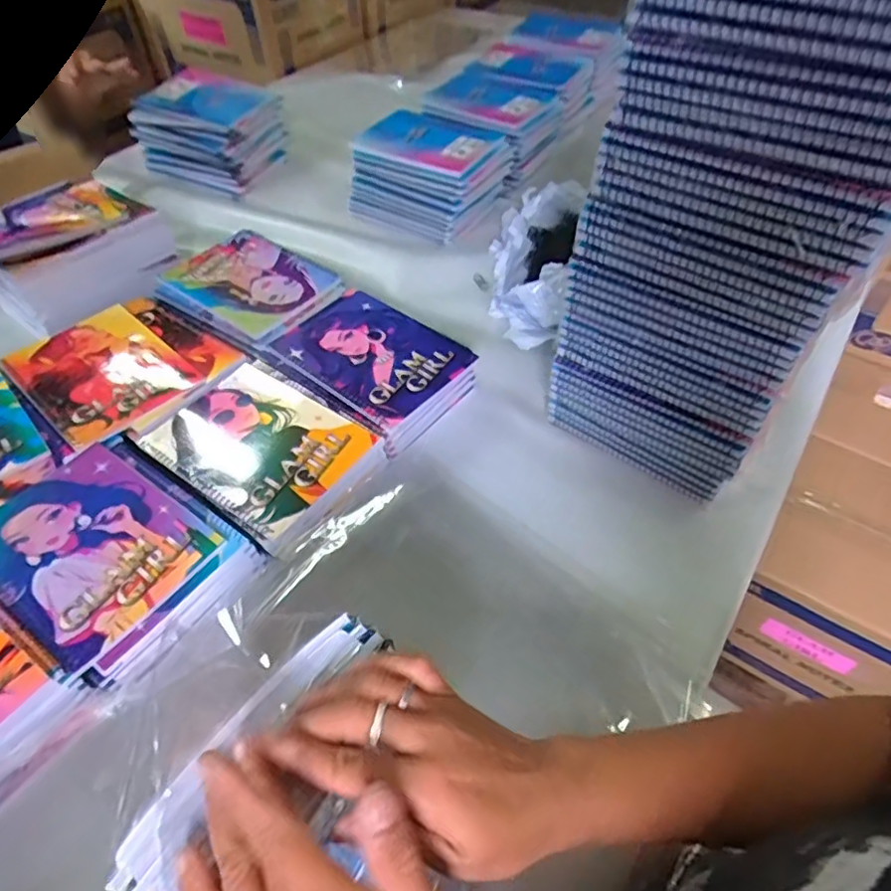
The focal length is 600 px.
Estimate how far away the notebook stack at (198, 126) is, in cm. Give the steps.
Endpoints: (132, 105), (284, 155)
Real span ≈ 28.2 cm
Apparent span = √((284 - 132)² + (155 - 105)²) = 160 px
Depth = focal length · real span / apparent span = 600 · 28.2 / 160 = 105.8 cm
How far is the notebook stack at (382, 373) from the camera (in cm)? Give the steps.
Endpoints: (314, 313), (442, 414)
Real span ≈ 19.1 cm
Apparent span = √((442 - 314)² + (414 - 313)²) = 163 px
Depth = focal length · real span / apparent span = 600 · 19.1 / 163 = 70.3 cm
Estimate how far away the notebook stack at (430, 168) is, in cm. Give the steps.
Endpoints: (353, 147), (505, 188)
Real span ≈ 25.2 cm
Apparent span = √((505 - 353)² + (188 - 147)²) = 157 px
Depth = focal length · real span / apparent span = 600 · 25.2 / 157 = 96.3 cm
